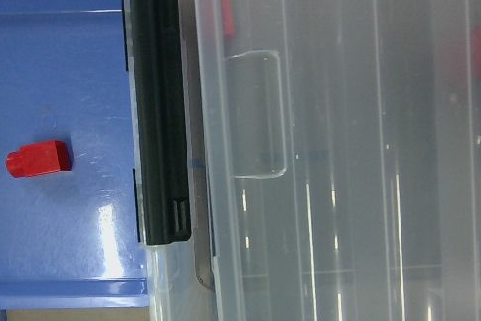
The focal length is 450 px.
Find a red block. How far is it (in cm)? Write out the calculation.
Location: (46, 157)
Edges: (6, 163), (67, 154)
Size in pixels = sqrt((67 - 6)**2 + (163 - 154)**2) = 62 px
Real size ~ 6.1 cm
Distance = focal length * real size / size in pixels = 450 * 6.1 / 62 = 44.3 cm
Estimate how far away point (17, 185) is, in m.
0.488
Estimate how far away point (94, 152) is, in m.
0.483
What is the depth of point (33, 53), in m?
0.475
